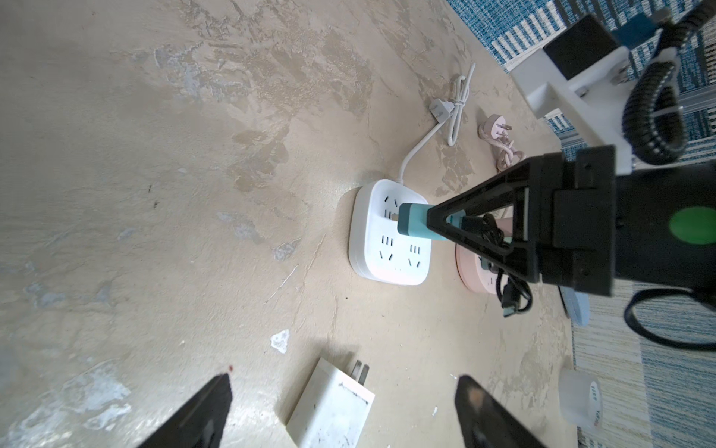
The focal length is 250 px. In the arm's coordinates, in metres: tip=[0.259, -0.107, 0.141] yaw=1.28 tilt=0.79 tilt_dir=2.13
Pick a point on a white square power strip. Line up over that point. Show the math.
White square power strip: pixel (389, 257)
Going straight down, the gripper lands at: (249, 298)
Offset right in the image ≈ 0.126 m
Offset up in the image ≈ 0.027 m
Image right, in the arm's axes = (cos(yaw), sin(yaw)) = (cos(1.28), sin(1.28)) = (0.287, 0.958)
Image up, in the arm's axes = (-sin(yaw), cos(yaw)) = (-0.958, 0.287)
Move = offset right × image right + offset up × image up = 0.126 × (0.287, 0.958) + 0.027 × (-0.958, 0.287) = (0.010, 0.128) m
Target = tip + move = (0.259, -0.107) + (0.010, 0.128) = (0.269, 0.021) m
Length of the move = √(0.010² + 0.128²) = 0.128 m
Already lined up (within 0.02 m)? 0.128 ≥ 0.02, so no
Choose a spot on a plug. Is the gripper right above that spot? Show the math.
Plug: pixel (441, 108)
Going straight down, the gripper lands at: (249, 298)
Offset right in the image ≈ 0.258 m
Offset up in the image ≈ 0.222 m
Image right, in the arm's axes = (cos(yaw), sin(yaw)) = (cos(1.28), sin(1.28)) = (0.287, 0.958)
Image up, in the arm's axes = (-sin(yaw), cos(yaw)) = (-0.958, 0.287)
Move = offset right × image right + offset up × image up = 0.258 × (0.287, 0.958) + 0.222 × (-0.958, 0.287) = (-0.139, 0.311) m
Target = tip + move = (0.259, -0.107) + (-0.139, 0.311) = (0.120, 0.204) m
Length of the move = √((-0.139)² + 0.311²) = 0.341 m
Lined up (within 0.02 m)? 0.341 ≥ 0.02, so no
